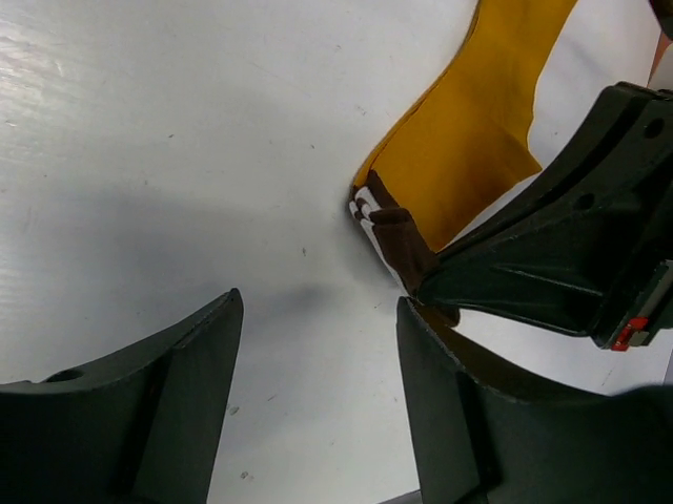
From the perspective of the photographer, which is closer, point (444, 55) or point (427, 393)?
point (427, 393)

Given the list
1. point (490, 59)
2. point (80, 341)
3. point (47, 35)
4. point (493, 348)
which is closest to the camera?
point (47, 35)

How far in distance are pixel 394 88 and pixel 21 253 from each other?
0.597 feet

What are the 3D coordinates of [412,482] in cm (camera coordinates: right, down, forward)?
(5.7, 16.6, 29.6)

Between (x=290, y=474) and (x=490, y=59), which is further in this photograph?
(x=490, y=59)

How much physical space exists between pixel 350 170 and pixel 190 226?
8.5 cm

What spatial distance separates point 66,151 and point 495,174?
24.0 cm

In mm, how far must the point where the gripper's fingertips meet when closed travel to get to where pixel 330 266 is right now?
67

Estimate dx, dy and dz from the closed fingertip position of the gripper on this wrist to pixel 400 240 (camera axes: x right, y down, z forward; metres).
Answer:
(0.035, -0.024, 0.037)

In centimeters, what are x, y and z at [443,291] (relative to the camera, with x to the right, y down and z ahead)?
(5.1, 1.7, 19.2)

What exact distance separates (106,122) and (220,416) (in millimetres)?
109

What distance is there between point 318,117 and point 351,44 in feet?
0.130

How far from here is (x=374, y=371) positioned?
250 millimetres

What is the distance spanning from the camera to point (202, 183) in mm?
169

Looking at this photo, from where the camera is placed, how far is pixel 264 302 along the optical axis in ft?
0.646

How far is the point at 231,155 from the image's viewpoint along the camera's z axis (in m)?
0.174

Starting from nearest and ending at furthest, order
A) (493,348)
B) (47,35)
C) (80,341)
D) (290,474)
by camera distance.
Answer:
(47,35) < (80,341) < (290,474) < (493,348)

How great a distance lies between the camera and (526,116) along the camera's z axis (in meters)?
0.287

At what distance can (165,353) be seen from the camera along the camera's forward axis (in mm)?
89

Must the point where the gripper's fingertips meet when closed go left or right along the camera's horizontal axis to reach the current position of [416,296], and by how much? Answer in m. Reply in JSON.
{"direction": "right", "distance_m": 0.045}

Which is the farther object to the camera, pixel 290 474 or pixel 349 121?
pixel 290 474

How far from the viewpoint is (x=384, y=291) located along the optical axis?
242mm

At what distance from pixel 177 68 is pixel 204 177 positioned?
0.138 ft

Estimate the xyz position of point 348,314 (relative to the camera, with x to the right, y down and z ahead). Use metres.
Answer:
(0.008, 0.033, 0.229)

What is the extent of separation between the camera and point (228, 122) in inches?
6.71

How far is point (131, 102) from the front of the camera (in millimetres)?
149

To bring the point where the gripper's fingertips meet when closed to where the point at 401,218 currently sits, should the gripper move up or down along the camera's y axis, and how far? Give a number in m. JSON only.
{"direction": "up", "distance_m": 0.034}
